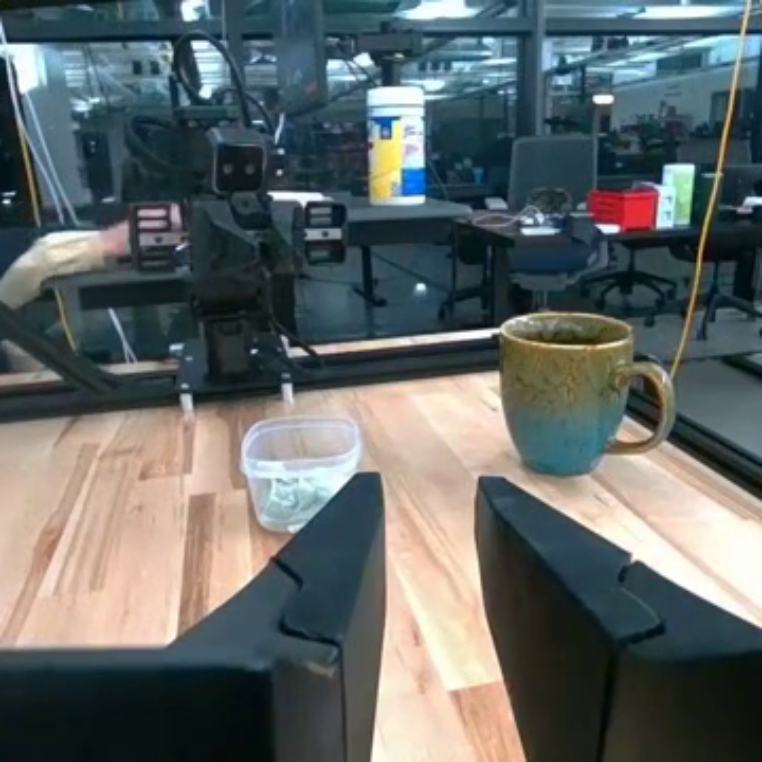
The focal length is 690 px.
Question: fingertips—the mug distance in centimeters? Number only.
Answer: 40.2

